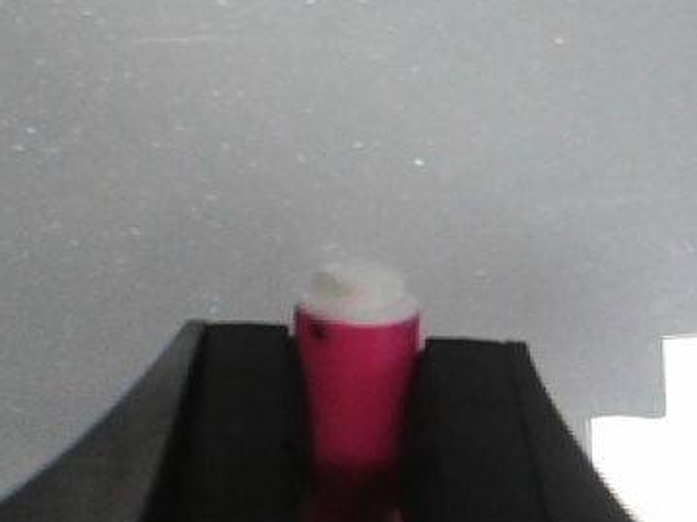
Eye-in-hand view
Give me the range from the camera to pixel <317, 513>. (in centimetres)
11.3 centimetres
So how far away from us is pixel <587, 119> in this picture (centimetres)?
16.2 centimetres
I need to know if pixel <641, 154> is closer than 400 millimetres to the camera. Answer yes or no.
Yes
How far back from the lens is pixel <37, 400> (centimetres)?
16.4 centimetres
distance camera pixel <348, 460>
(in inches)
4.4 inches
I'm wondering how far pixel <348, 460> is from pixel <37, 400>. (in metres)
0.075 metres
